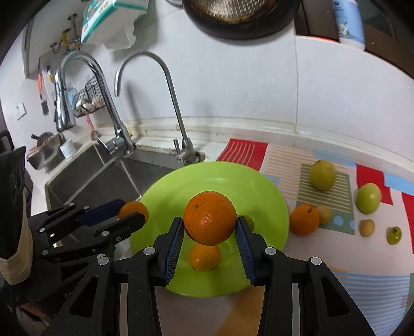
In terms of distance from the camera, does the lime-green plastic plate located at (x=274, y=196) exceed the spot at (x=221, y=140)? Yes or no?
no
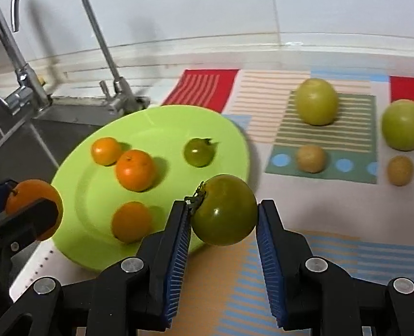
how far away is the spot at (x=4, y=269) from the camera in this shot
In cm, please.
10.6
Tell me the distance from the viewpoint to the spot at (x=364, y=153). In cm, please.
25.9
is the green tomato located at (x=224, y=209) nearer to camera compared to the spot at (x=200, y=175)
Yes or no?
yes
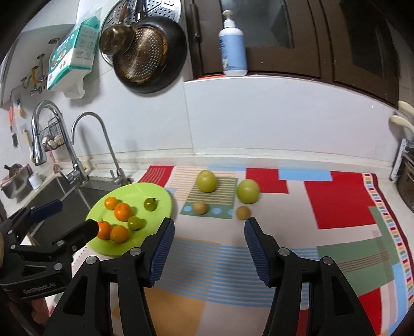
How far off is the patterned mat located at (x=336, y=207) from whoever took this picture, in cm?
26.3
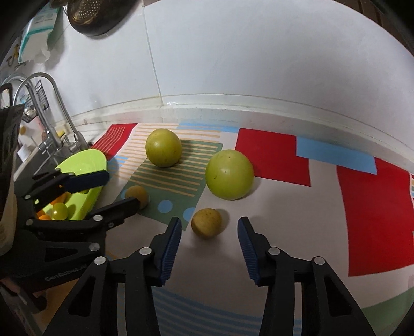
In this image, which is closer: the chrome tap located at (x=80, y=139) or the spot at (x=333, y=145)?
spot at (x=333, y=145)
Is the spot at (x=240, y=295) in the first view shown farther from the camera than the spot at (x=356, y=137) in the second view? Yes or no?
no
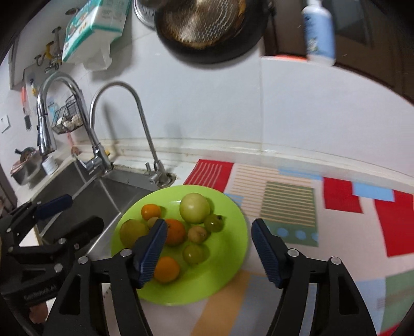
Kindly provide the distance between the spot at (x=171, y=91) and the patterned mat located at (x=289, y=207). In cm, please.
35.0
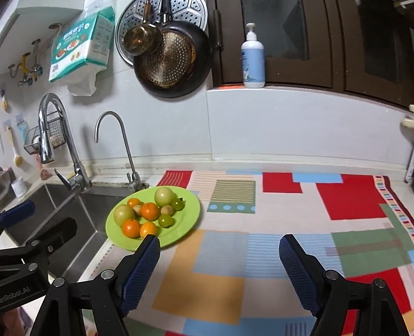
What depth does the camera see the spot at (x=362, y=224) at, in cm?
28.6
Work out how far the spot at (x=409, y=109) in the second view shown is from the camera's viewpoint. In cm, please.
22.5
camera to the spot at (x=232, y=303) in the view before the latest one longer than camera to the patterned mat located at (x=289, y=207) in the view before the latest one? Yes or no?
no
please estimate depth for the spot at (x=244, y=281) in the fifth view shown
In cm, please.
17.2
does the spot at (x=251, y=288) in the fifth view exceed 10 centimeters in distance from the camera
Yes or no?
yes
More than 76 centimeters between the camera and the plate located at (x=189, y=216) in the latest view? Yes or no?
no
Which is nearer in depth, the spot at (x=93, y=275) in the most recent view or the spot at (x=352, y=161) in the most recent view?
spot at (x=93, y=275) in the most recent view
